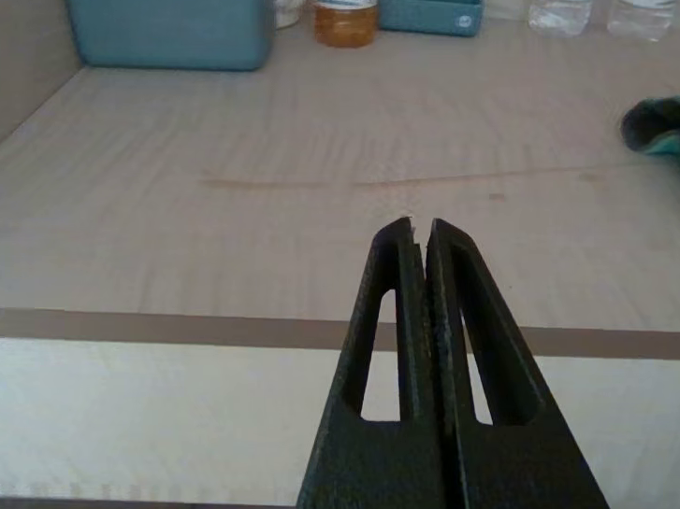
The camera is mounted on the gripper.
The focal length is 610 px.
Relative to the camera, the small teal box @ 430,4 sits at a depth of 630 mm.
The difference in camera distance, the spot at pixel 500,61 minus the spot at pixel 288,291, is 277 mm.
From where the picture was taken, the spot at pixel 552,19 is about 657 mm away.
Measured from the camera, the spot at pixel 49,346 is 318 mm away.
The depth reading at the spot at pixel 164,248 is 347 mm.
